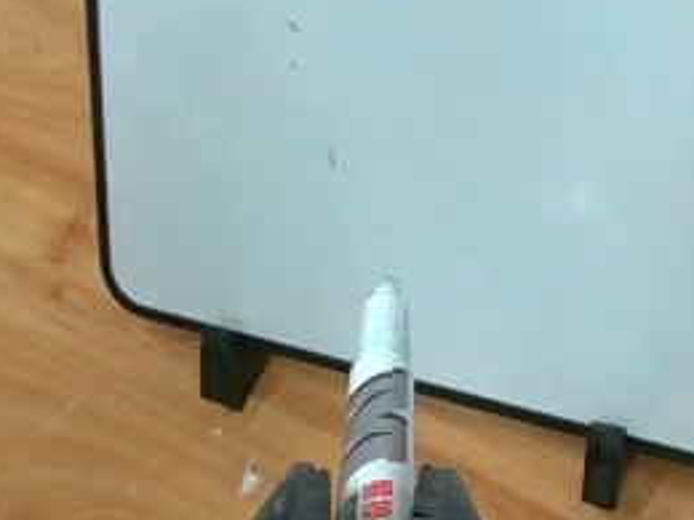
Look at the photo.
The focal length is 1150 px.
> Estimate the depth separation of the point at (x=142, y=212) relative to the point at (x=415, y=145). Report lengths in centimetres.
6.7 cm
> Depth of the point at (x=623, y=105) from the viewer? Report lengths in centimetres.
36.3 cm
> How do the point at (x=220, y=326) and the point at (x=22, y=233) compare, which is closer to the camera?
the point at (x=220, y=326)
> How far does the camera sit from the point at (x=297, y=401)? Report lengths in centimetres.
47.2 cm
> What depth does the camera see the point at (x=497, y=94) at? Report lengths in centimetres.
38.2 cm
